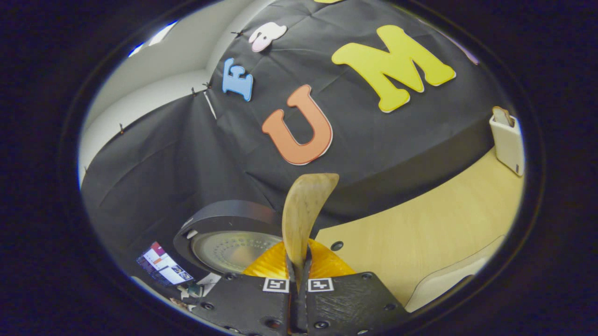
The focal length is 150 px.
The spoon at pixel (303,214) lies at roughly 97 millimetres from the camera.
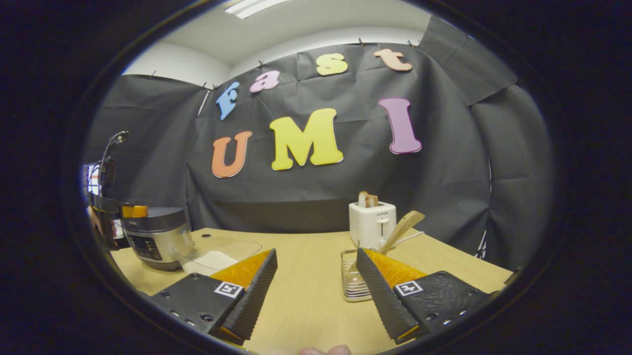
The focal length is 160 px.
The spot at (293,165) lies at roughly 744 millimetres from the camera.
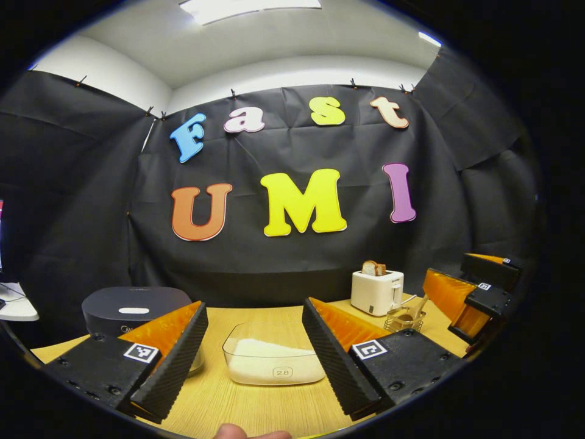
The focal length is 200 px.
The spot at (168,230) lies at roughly 777 millimetres from the camera.
